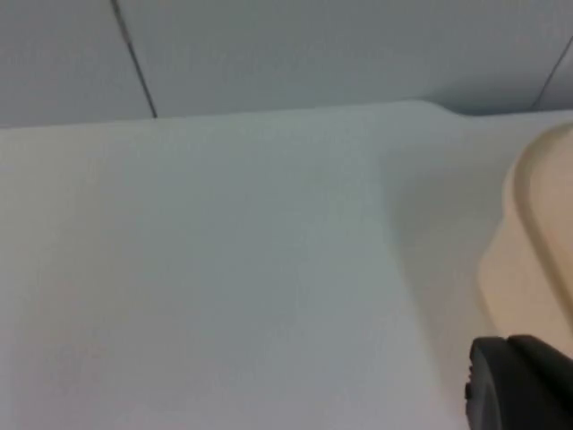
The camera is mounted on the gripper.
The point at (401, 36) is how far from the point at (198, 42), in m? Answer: Approximately 0.177 m
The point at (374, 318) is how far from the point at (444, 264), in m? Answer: Approximately 0.079 m
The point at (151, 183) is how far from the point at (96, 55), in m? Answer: Approximately 0.118 m
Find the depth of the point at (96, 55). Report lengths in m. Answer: Approximately 0.475 m
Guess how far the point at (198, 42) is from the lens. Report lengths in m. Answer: Approximately 0.472 m
